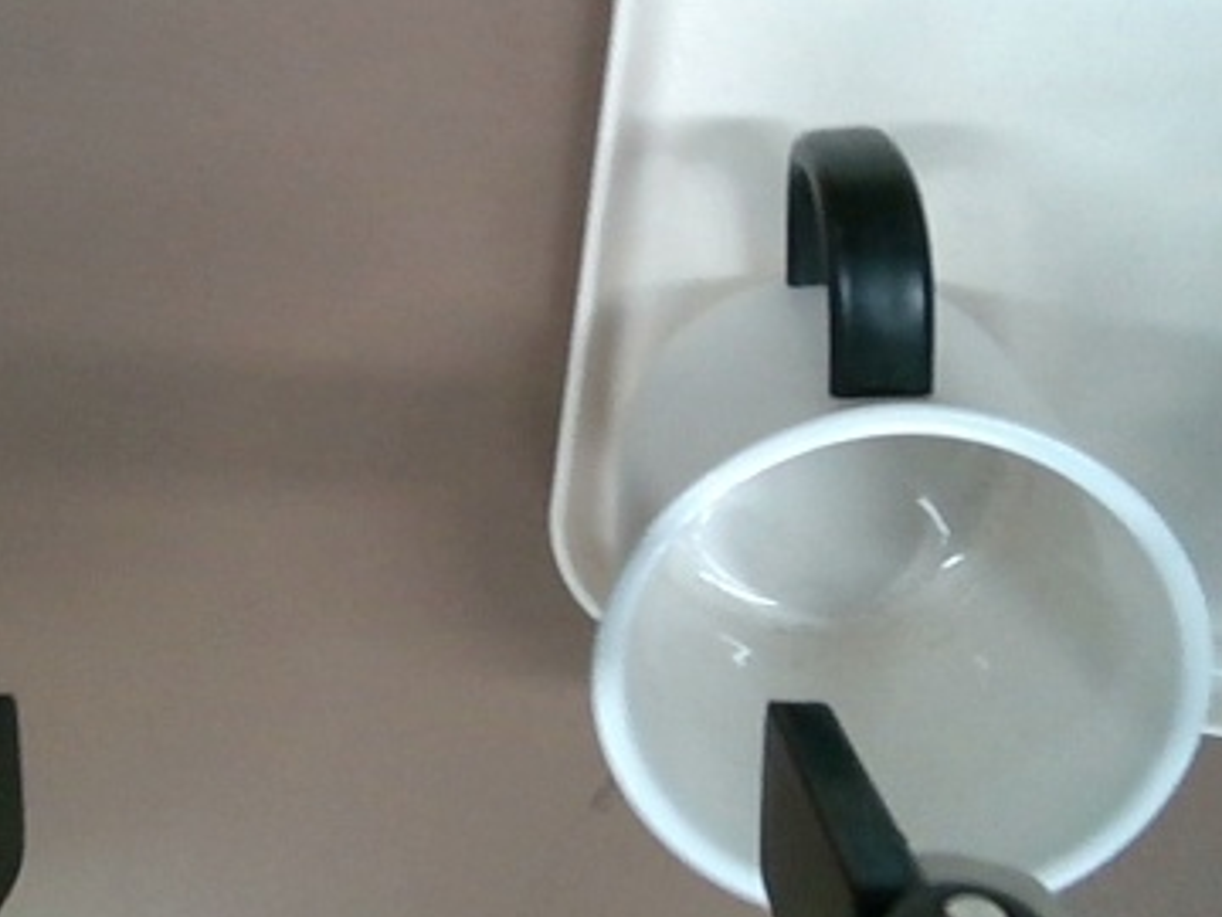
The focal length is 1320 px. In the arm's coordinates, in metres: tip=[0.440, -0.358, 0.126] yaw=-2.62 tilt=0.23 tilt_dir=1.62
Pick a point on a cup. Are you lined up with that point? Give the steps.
Cup: pixel (908, 636)
Where the gripper would land: (486, 386)
Error right in the image: about 0.093 m
Error up in the image: about -0.055 m
Image right, in the arm's axes = (cos(yaw), sin(yaw)) = (cos(-2.62), sin(-2.62)) = (-0.867, -0.498)
Image up, in the arm's axes = (-sin(yaw), cos(yaw)) = (0.498, -0.867)
Move = error right * image right + error up * image up = 0.093 * (-0.867, -0.498) + (-0.055) * (0.498, -0.867) = (-0.108, 0.001) m
Goal = tip + move = (0.440, -0.358) + (-0.108, 0.001) = (0.332, -0.357) m
Distance to move = sqrt((-0.108)^2 + 0.001^2) = 0.108 m
Lined up (within 0.02 m)? 0.108 >= 0.02, so no
